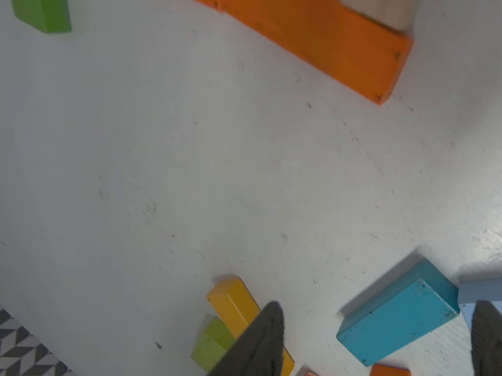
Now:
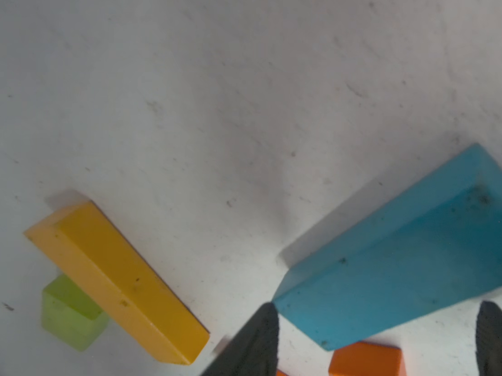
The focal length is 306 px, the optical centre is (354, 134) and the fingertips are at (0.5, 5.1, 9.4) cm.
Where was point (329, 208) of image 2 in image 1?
[364, 286]
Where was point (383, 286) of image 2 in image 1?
[390, 325]
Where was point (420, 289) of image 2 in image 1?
[406, 327]
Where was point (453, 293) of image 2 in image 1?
[421, 329]
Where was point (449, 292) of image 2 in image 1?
[419, 328]
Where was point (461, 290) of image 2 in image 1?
[424, 327]
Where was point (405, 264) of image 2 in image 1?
[398, 314]
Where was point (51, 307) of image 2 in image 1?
[203, 342]
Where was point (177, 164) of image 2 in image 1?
[290, 261]
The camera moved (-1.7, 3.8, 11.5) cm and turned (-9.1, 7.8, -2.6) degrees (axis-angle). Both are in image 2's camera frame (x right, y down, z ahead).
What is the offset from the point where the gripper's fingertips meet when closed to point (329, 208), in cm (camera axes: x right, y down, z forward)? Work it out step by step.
Match in image 1: (364, 286)
Lens distortion: small, but non-square pixels can throw off triangulation
Depth ~ 9.9 cm
Right of the camera = (x - centre x) * depth / focal length = (329 - 354) * 9.9 / 306 = -0.8 cm
Down from the camera = (y - centre y) * depth / focal length = (208 - 134) * 9.9 / 306 = 2.4 cm
Offset = (right, down, depth) - fingertips = (-0.8, 2.4, 9.9) - (0.5, 5.1, 9.4) = (-1.3, -2.7, 0.5) cm
Between the fingers? no
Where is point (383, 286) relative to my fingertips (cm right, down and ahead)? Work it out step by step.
Match in image 1: (390, 325)
Lens distortion: small
Corrected for the turn = (390, 325) rotated by (9.1, -7.8, 2.6) degrees = (340, 263)
Parallax in x = 340 - 383 = -43 px
Pixels from centre = 340 - 354 = -14 px
Depth = (focal length * move right - pixels from centre * move ahead) / parallax = (306 * (-1.7) - (-14) * 11.5) / (-43) = (-520.2 - (-161)) / (-43) = -359.2 / (-43) = 8.4 cm
Right of the camera ~ 0.8 cm
Down from the camera ~ 3.9 cm
Offset = (right, down, depth) - fingertips = (0.8, 3.9, 8.4) - (0.5, 5.1, 9.4) = (0.3, -1.2, -1.0) cm
Between the fingers? maybe
